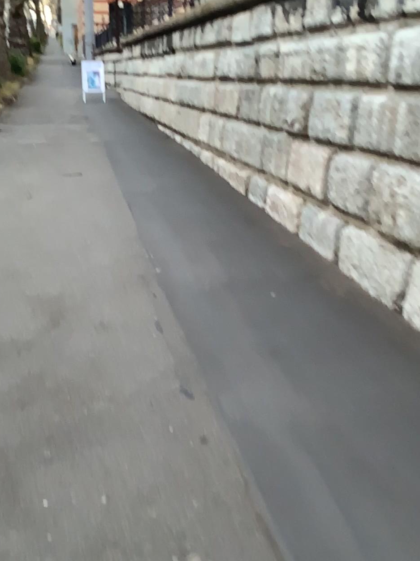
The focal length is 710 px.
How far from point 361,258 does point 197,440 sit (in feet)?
7.90

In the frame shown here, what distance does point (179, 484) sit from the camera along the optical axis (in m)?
2.71

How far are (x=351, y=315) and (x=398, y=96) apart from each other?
1.47m

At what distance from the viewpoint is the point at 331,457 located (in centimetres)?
288

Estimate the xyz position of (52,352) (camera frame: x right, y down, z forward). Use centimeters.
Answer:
(-87, 40, 390)

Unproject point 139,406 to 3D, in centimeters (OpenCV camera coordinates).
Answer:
(-33, 58, 331)

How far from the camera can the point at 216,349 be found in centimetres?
394

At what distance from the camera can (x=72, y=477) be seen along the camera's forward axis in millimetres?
2753

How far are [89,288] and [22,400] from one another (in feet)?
5.19

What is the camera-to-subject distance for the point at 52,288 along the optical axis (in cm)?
487

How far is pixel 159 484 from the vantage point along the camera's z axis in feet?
8.90

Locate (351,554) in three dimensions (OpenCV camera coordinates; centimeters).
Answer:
(45, 87, 233)

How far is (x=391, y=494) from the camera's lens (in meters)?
2.64

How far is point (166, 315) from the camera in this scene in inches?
174

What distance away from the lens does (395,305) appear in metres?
4.55
